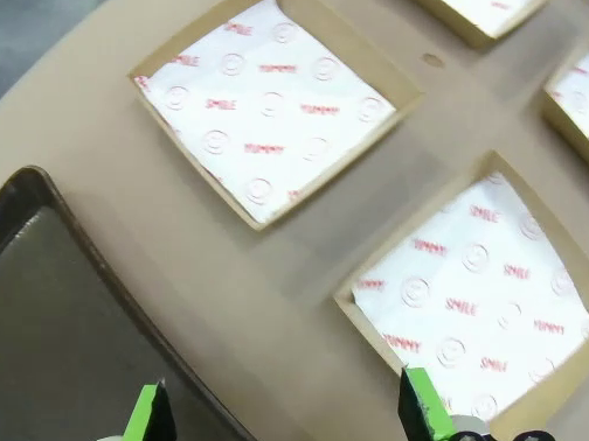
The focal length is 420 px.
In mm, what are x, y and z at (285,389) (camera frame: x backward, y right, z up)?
(-237, -5, -100)

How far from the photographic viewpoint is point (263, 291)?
0.819ft

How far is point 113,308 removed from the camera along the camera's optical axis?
250 millimetres

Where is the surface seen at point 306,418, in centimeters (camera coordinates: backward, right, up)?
(-23.2, 0.7, -11.7)

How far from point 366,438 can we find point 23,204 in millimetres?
281

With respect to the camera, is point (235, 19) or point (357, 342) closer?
point (357, 342)

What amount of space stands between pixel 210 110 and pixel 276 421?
8.07 inches

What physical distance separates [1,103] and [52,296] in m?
0.184

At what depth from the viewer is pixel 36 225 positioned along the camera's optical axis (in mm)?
266

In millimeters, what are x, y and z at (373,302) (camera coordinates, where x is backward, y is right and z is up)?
(-244, 47, -48)

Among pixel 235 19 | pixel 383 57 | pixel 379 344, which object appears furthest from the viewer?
pixel 235 19

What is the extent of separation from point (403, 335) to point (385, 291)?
2.9cm

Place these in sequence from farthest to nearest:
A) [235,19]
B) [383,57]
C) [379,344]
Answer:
[235,19]
[383,57]
[379,344]

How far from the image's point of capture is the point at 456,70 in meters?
0.276

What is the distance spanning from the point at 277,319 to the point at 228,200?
0.076 m

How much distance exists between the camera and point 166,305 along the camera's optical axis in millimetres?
250

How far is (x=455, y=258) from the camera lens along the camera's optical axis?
24.7 centimetres

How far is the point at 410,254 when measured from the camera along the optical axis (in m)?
0.249

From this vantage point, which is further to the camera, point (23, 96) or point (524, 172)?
point (23, 96)

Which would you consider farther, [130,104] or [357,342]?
[130,104]

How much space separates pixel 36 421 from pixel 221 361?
0.150 meters

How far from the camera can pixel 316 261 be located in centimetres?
25.2

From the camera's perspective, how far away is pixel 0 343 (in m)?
0.248
